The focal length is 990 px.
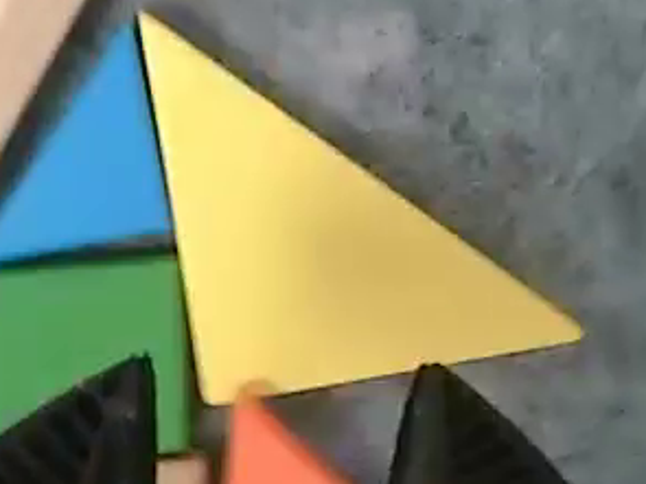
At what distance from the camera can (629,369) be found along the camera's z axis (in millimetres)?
194

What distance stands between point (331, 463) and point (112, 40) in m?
0.088

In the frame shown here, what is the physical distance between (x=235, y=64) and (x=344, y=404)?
0.066m

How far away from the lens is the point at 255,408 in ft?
0.565

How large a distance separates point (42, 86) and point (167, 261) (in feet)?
0.117

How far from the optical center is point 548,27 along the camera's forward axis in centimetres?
17.3

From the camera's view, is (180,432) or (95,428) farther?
(180,432)

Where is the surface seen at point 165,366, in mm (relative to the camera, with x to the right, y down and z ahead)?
(-27, 22, 169)

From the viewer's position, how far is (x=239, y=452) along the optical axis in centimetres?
17.1

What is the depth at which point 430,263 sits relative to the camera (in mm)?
174

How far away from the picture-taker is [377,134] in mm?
172

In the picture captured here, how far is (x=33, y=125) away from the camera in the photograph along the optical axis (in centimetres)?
16.2

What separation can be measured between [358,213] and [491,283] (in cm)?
2.7

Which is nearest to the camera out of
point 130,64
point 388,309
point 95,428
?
point 95,428

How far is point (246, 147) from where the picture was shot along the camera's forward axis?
16.2cm

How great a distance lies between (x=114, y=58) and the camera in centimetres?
15.4

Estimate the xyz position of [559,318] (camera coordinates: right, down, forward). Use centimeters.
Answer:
(4.1, 1.3, 18.1)

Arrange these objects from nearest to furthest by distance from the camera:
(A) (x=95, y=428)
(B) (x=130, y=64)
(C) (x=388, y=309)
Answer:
(A) (x=95, y=428)
(B) (x=130, y=64)
(C) (x=388, y=309)

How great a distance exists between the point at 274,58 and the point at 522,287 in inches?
2.30

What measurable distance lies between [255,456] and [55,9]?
0.082 meters

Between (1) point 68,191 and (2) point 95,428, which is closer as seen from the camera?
(2) point 95,428

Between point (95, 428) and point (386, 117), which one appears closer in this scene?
point (95, 428)

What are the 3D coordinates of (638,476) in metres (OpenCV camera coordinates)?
(0.059, 0.045, 0.201)
